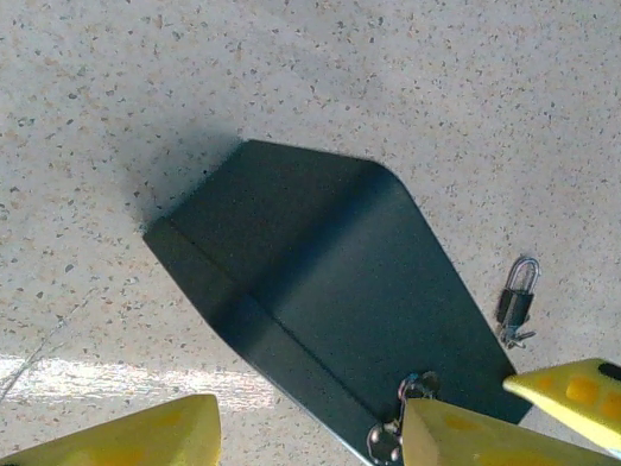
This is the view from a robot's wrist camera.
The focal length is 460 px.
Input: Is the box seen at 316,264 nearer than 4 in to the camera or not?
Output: no
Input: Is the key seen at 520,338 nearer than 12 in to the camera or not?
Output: no
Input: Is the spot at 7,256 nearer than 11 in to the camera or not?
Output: yes
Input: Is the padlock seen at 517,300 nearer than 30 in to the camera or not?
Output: yes
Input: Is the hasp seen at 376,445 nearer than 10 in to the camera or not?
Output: yes
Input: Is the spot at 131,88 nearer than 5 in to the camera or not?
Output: no
